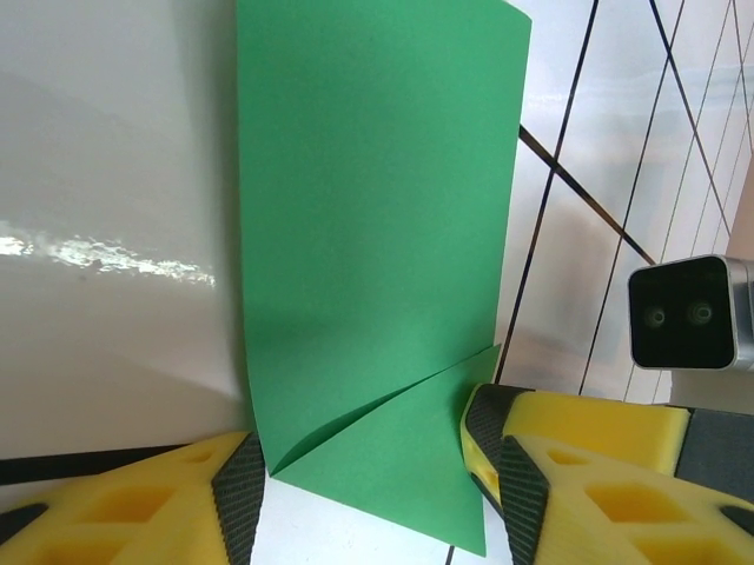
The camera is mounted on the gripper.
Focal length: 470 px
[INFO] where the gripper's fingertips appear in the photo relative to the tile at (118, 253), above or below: below
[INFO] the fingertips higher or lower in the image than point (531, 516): higher
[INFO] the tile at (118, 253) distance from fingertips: 0.061 metres
